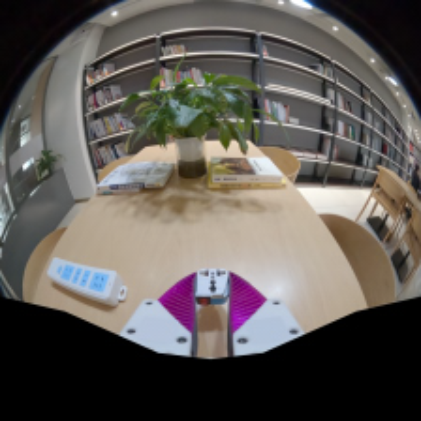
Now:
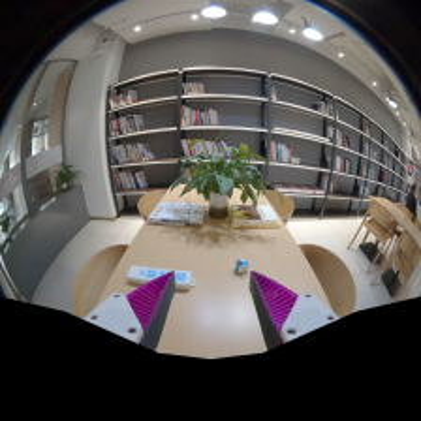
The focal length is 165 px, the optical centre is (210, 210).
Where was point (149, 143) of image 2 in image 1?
[128, 112]
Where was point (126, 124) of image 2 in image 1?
[103, 97]
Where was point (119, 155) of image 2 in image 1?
[97, 129]
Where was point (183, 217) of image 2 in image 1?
[137, 179]
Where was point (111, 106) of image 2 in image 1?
[87, 82]
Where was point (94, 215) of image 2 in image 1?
[78, 197]
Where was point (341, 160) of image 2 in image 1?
[343, 125]
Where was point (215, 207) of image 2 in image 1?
[185, 161]
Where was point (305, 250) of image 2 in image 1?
[327, 222]
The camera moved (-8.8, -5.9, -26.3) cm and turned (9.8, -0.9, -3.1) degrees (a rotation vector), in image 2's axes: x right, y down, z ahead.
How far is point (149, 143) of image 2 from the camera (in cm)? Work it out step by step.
Same point in image 1: (128, 112)
Lens distortion: too large to triangulate
Depth ~ 211.5 cm
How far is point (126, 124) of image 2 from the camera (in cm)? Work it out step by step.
Same point in image 1: (103, 97)
Lens distortion: too large to triangulate
Depth ~ 181.6 cm
